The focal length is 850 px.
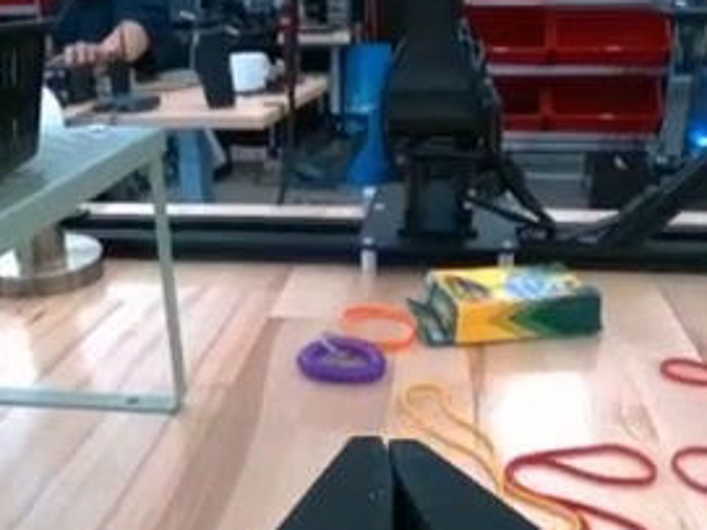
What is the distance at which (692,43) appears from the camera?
3.73 meters

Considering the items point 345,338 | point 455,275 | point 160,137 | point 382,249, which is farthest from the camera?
point 382,249

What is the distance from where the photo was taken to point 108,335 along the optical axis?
0.55m

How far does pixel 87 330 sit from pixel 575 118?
349.3 cm

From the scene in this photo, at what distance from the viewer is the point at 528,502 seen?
1.218 feet

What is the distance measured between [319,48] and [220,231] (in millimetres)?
3072

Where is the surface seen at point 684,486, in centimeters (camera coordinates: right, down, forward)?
(15.0, 10.1, 38.3)

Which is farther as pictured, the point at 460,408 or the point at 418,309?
the point at 418,309

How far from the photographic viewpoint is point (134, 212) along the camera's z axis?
0.76 metres

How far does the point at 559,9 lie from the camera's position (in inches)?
145.80

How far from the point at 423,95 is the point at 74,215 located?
1.083ft

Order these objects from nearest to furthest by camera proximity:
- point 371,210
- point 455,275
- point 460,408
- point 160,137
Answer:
point 160,137 < point 460,408 < point 455,275 < point 371,210

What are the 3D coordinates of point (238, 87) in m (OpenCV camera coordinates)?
(-0.283, -0.427, 2.084)

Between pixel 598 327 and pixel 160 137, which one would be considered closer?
pixel 160 137

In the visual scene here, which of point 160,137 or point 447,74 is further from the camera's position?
point 447,74

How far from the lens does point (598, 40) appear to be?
12.243 feet

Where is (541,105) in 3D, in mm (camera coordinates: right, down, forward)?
(808, -685, 3791)

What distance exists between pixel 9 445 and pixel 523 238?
0.42m

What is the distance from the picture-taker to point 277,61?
7.837ft

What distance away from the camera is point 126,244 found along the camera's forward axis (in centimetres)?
71.1

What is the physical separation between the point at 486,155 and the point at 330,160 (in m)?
1.61

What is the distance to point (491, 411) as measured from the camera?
1.482ft

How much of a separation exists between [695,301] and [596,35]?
11.056ft
